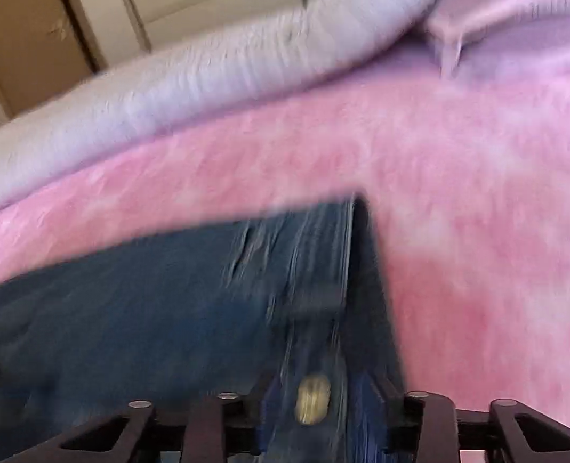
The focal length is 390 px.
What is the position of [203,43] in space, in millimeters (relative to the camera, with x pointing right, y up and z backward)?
(-163, 374, -705)

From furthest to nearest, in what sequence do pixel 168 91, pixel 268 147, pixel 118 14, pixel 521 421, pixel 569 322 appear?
pixel 118 14
pixel 168 91
pixel 268 147
pixel 569 322
pixel 521 421

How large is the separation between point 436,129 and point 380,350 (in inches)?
11.81

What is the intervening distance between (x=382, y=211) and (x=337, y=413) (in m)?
0.182

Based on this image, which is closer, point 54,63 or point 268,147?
point 268,147

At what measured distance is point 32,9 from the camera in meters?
1.410

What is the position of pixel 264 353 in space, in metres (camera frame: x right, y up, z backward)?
(-0.012, -0.069, -0.215)

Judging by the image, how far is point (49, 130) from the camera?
68.8cm

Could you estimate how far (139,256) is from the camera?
13.72 inches

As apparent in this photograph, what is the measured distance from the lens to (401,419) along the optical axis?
0.079m

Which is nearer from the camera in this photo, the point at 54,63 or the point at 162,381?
the point at 162,381

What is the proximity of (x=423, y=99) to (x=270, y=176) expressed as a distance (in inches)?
9.42

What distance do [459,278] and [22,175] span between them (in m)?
0.840

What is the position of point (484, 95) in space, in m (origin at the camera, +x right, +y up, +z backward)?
(0.261, 0.191, -0.458)

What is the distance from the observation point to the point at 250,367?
0.209 meters

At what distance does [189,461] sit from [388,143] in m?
0.398

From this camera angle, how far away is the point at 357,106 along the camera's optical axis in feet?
1.691

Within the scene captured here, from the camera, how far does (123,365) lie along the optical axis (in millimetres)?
234

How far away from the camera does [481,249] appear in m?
0.247

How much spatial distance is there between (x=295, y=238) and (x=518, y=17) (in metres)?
0.487

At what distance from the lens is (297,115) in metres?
0.544

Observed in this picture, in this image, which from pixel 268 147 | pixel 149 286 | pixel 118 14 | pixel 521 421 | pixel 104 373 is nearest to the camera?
pixel 521 421

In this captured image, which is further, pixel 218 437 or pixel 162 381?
pixel 162 381
